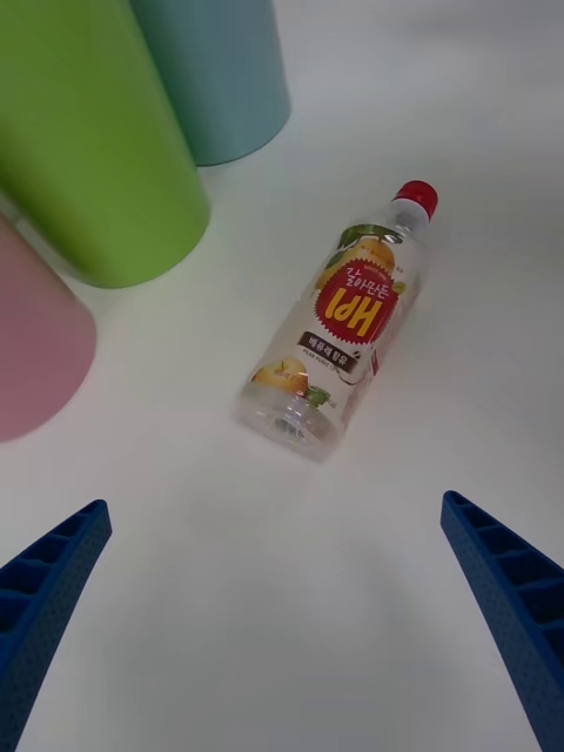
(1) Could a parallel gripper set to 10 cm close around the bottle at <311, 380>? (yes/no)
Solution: Yes
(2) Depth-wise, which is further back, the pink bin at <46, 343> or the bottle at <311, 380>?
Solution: The pink bin.
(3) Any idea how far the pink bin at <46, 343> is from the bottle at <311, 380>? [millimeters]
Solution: 207 mm or so.
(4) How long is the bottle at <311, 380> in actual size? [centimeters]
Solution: around 21.1 cm
